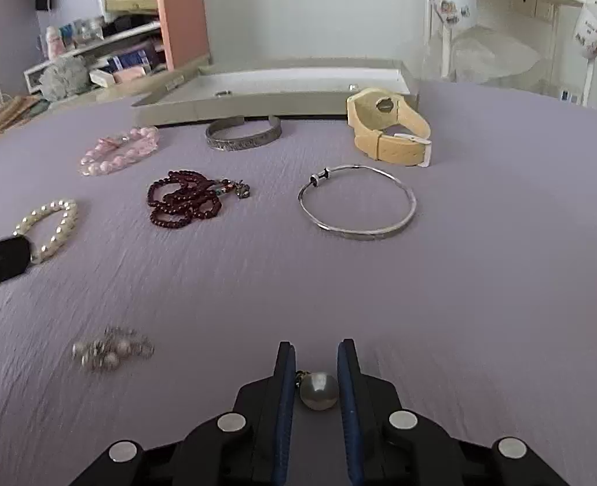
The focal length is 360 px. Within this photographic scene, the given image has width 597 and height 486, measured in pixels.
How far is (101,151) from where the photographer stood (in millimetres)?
311

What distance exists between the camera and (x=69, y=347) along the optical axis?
0.452ft

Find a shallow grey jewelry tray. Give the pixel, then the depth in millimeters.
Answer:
[271,105], 316 millimeters

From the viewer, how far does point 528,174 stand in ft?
0.76

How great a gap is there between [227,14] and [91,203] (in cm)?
83.0

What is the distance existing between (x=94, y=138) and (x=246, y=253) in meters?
0.31

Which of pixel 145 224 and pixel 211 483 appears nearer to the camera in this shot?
pixel 211 483

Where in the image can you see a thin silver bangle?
(357, 203)

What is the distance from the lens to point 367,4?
769mm

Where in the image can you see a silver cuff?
(244, 133)

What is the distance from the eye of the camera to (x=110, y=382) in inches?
4.89

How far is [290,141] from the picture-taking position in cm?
28.3

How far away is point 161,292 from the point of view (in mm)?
162

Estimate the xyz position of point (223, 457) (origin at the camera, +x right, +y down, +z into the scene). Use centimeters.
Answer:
(-1.6, 4.4, 6.3)

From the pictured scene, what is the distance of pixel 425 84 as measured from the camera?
425mm

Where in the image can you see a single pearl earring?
(317, 390)

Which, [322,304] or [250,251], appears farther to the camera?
[250,251]

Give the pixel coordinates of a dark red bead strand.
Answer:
(186, 198)

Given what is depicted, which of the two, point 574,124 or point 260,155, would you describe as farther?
point 574,124

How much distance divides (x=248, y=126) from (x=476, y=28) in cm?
57.9

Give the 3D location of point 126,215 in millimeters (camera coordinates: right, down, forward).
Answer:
(-115, -20, 219)

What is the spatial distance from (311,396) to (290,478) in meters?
0.03

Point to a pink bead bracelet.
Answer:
[120,152]
